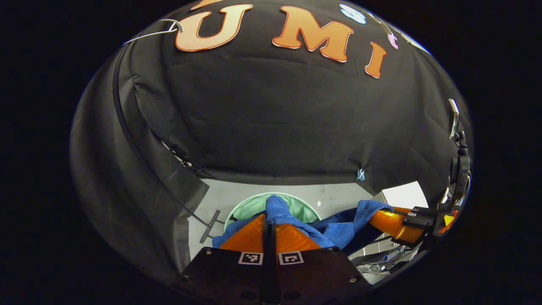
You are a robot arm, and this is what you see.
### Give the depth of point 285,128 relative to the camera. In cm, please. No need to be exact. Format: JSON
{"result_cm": 64}

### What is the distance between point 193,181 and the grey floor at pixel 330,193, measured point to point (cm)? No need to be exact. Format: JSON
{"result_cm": 103}

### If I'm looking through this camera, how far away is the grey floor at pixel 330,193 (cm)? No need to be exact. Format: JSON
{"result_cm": 96}

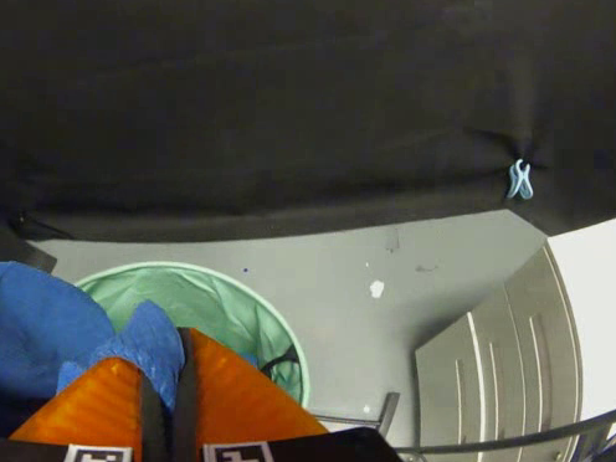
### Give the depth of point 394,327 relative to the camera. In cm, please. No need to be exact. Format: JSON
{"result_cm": 101}

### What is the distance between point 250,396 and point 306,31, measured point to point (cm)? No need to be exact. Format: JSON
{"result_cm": 66}

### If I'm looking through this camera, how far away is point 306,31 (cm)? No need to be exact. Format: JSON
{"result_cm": 61}

